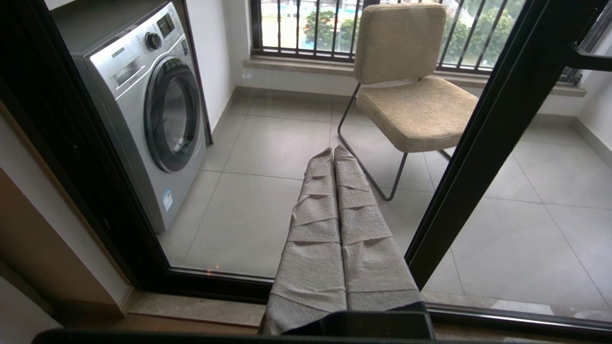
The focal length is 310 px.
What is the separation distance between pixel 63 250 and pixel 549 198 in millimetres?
2162

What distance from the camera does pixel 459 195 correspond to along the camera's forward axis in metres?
0.689

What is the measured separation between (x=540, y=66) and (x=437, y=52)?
54.38 inches

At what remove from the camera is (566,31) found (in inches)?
17.72

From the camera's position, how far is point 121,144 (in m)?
0.997

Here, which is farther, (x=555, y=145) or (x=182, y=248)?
(x=555, y=145)

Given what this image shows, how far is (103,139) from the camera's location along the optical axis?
774mm

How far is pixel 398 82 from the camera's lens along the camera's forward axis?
1733 mm

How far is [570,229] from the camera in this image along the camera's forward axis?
147.9 centimetres

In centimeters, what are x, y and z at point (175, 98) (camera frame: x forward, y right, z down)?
(127.9, -54.8, -32.9)

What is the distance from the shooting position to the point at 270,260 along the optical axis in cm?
131.8

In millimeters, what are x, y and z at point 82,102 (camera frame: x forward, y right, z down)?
(698, -516, -172)

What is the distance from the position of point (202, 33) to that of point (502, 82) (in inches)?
57.87

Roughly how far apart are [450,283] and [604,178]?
131.8cm

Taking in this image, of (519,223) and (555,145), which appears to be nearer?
(519,223)

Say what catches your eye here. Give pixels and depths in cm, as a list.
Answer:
- silver front-loading washing machine (153, 105): 109.1 cm
- black handle (585, 59): 43.1 cm

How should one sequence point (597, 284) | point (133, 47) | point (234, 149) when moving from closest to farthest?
point (133, 47) < point (597, 284) < point (234, 149)

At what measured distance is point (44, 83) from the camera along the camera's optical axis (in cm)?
64.8
